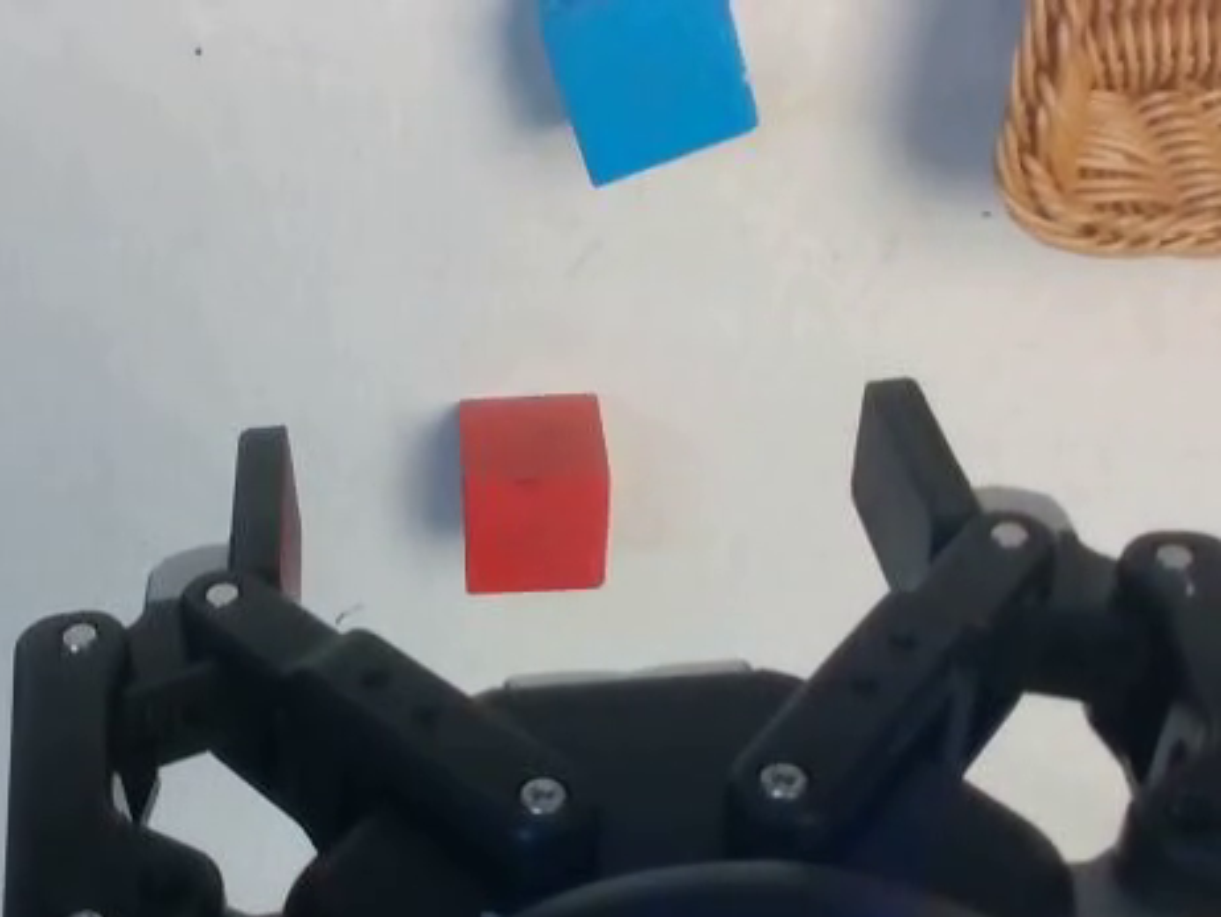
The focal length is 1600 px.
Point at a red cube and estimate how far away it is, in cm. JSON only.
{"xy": [537, 463], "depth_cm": 53.9}
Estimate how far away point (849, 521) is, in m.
0.602
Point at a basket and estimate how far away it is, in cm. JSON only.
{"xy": [1111, 130], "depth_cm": 45.6}
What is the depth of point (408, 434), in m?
0.580
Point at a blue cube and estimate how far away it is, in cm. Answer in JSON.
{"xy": [648, 72], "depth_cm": 44.0}
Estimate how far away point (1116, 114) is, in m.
0.456
